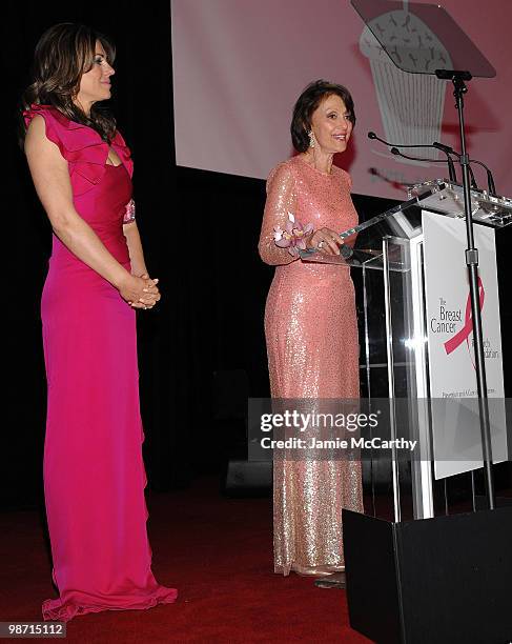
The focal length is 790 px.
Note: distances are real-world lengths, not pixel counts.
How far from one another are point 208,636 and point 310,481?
0.80m

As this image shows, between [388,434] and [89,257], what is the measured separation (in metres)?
0.96

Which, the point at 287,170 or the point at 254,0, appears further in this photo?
the point at 254,0

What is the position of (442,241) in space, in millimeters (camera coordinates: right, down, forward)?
(457, -197, 1948)

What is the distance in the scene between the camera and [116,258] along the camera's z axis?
2381 millimetres

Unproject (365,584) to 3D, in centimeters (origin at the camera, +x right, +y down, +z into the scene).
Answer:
(24, 58, 176)

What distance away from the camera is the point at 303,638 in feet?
6.41

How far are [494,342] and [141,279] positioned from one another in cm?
100

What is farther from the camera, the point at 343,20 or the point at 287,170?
the point at 343,20

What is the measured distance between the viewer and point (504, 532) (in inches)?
67.4

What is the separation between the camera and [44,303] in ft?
7.68

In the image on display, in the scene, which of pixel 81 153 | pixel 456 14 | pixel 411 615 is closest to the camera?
pixel 411 615

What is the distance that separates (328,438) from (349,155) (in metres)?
2.76

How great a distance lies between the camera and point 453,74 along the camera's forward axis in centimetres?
205

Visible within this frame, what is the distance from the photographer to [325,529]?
2.66 meters

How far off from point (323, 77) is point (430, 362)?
344 cm

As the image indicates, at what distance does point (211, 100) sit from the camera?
15.3ft

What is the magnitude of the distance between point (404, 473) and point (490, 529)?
0.92ft

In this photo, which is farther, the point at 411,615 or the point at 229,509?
the point at 229,509

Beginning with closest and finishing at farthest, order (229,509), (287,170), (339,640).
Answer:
(339,640)
(287,170)
(229,509)

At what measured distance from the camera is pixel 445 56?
209cm

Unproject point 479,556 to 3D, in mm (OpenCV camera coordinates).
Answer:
(474, 495, 1679)

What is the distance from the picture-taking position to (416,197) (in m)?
1.89
